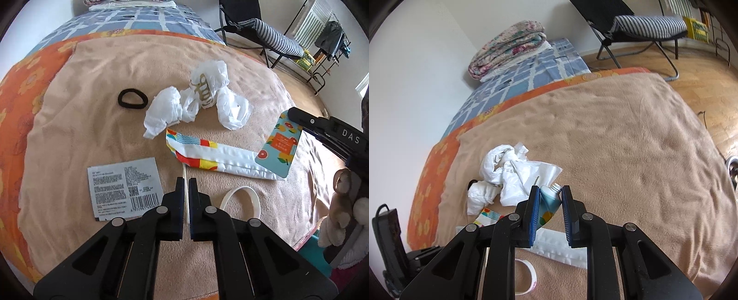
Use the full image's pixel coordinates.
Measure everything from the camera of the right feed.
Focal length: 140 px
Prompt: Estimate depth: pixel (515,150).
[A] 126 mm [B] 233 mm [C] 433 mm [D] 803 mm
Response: B

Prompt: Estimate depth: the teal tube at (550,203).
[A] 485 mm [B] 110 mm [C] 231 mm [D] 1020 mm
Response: B

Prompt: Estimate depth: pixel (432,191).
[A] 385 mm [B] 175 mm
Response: A

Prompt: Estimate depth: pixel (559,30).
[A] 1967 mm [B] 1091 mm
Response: B

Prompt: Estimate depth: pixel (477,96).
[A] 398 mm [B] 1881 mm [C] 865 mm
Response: C

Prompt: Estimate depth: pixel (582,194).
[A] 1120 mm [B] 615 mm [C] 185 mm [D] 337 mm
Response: C

